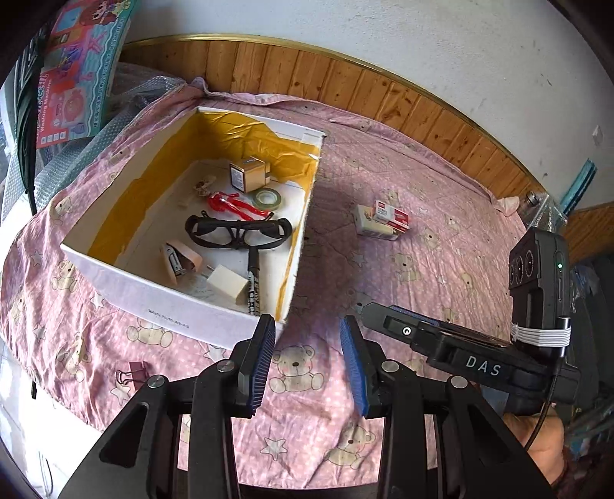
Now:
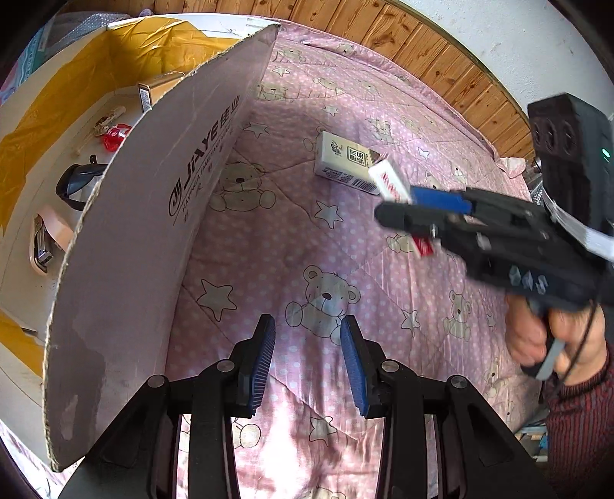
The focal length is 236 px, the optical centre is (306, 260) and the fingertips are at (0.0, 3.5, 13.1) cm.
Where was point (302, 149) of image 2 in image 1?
[341, 217]
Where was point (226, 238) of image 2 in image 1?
[303, 271]
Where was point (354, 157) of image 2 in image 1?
[379, 220]
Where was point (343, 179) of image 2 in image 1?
[374, 235]
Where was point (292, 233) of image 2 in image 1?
[339, 270]
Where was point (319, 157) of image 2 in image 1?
[359, 223]
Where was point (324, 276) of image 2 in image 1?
[357, 293]
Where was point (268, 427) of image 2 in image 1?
[328, 376]
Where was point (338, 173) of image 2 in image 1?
[371, 232]
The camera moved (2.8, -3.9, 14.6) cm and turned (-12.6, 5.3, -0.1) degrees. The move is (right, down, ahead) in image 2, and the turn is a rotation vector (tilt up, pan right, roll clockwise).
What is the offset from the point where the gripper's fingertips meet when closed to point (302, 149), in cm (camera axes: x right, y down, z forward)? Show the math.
Same point in image 1: (341, 217)
Lens distortion: small
Corrected for the turn = (341, 217) rotated by (12.6, -5.3, 0.1) degrees = (321, 161)
Parallax in x = 321 - 302 = 19 px
Pixels from centre = 321 - 306 = 15 px
Depth = (focal length * move right - pixels from centre * move ahead) / parallax = (236 * 2.8 - 15 * 14.6) / 19 = (660.8 - 219) / 19 = 441.8 / 19 = 23.3 cm
Right of the camera ~ -0.5 cm
Down from the camera ~ -11.9 cm
From the fingertips = (right, down, depth) - fingertips = (-0.5, -11.9, 23.3) - (0.0, 3.5, 13.1) = (-0.5, -15.4, 10.2) cm
Between the fingers? no
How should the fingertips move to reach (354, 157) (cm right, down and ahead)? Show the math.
Same point in image 1: (379, 220)
Lens distortion: too large to triangulate
Estimated depth ~ 23.0 cm
Right of the camera ~ 5.0 cm
Down from the camera ~ -10.9 cm
From the fingertips = (right, down, depth) - fingertips = (5.0, -10.9, 23.0) - (0.0, 3.5, 13.1) = (5.0, -14.4, 9.9) cm
Between the fingers? no
